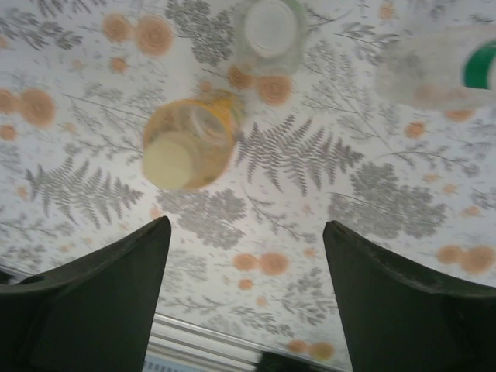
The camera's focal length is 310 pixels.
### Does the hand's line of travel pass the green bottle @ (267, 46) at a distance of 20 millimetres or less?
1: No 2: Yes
1

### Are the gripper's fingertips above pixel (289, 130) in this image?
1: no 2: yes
1

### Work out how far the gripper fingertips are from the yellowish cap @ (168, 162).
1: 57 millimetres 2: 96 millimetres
1

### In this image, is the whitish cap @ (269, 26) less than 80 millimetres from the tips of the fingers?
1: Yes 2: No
2

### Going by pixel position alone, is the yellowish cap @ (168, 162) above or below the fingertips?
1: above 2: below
1

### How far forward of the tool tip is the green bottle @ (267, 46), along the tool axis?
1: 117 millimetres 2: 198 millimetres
1

